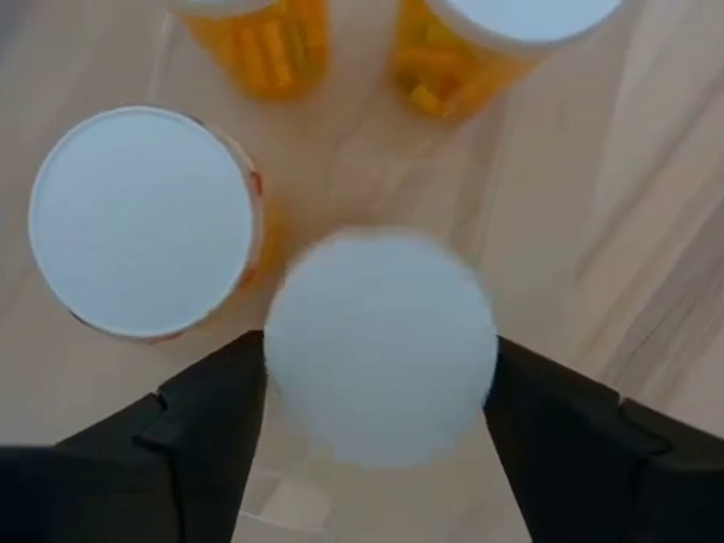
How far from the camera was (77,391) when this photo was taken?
164 millimetres

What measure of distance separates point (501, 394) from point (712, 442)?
0.119ft

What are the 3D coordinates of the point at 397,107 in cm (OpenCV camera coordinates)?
(1.2, -5.5, 16.5)

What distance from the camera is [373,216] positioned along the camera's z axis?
0.545ft

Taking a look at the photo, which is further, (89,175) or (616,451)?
(89,175)

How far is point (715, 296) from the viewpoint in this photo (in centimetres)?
17.2

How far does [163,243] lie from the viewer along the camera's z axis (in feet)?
0.299

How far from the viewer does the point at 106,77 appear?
0.525 ft

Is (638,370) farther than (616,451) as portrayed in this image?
Yes

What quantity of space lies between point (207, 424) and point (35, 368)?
0.437 ft

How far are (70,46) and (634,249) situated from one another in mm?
203

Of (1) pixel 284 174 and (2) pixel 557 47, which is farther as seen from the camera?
(1) pixel 284 174

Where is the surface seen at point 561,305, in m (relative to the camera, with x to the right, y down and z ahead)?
(0.068, 0.012, 0.170)

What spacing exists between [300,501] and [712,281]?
0.529ft

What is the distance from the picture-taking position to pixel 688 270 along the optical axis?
171 mm

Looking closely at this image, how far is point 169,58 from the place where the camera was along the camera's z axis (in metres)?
0.161

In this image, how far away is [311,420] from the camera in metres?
0.100
